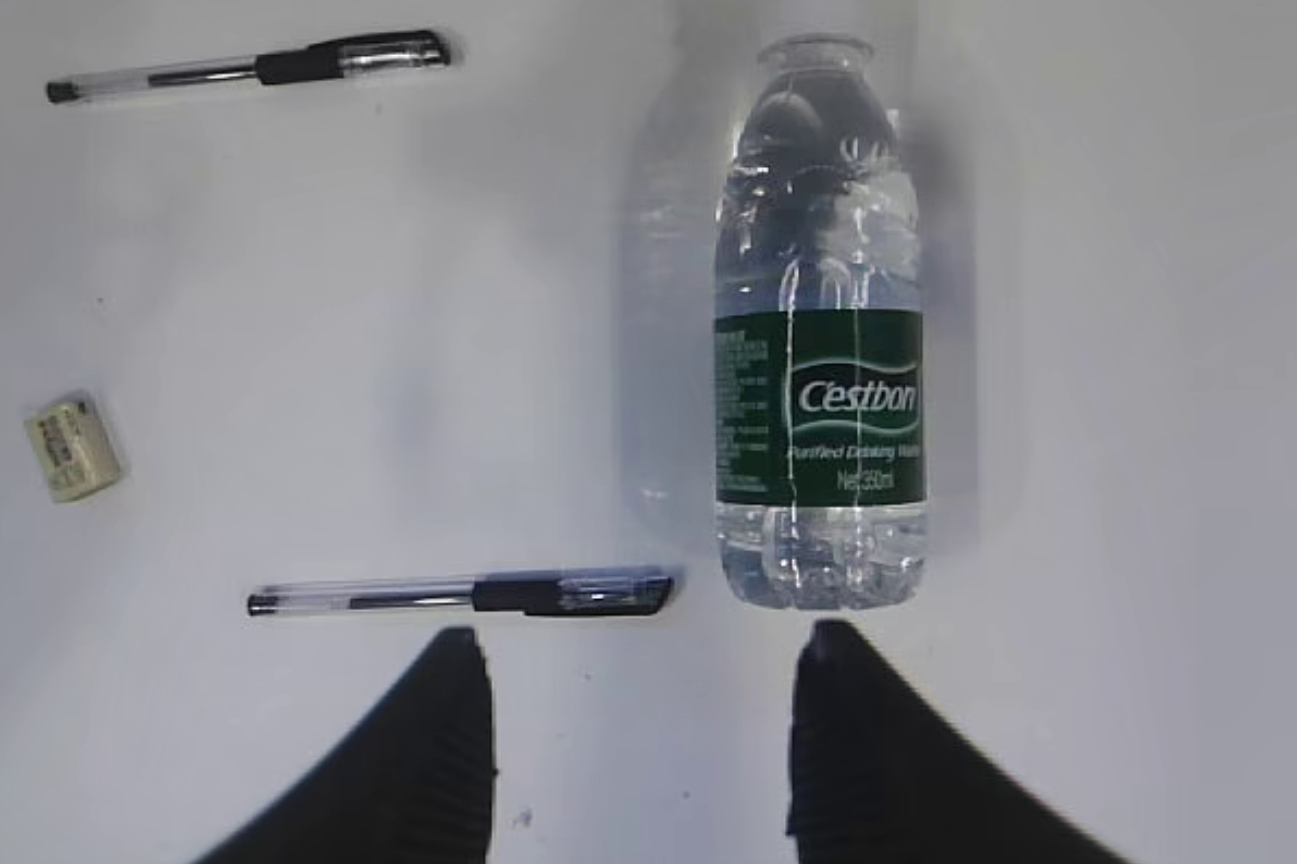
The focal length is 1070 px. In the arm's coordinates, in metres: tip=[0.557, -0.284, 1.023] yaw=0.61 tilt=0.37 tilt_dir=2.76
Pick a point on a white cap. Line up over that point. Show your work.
White cap: pixel (817, 3)
Where the gripper would land: (754, 450)
Error right in the picture ≈ 0.014 m
Error up in the picture ≈ 0.122 m
Picture right, in the arm's axes = (cos(yaw), sin(yaw)) = (cos(0.61), sin(0.61)) = (0.820, 0.573)
Picture up, in the arm's axes = (-sin(yaw), cos(yaw)) = (-0.573, 0.820)
Move = error right × picture right + error up × picture up = 0.014 × (0.820, 0.573) + 0.122 × (-0.573, 0.820) = (-0.058, 0.108) m
New position = tip + move = (0.557, -0.284) + (-0.058, 0.108) = (0.499, -0.176) m
Length of the move = √((-0.058)² + 0.108²) = 0.123 m
Already lined up (within 0.02 m)? 0.123 ≥ 0.02, so no
